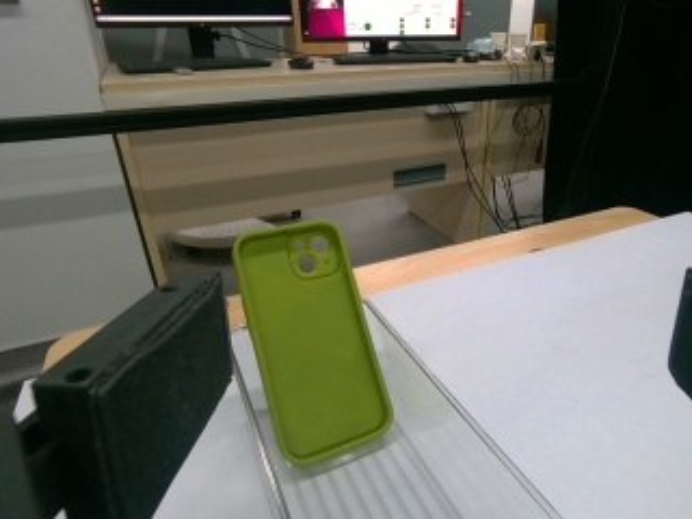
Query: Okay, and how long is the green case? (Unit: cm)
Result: About 15.4 cm
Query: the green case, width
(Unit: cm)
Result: About 7.6 cm
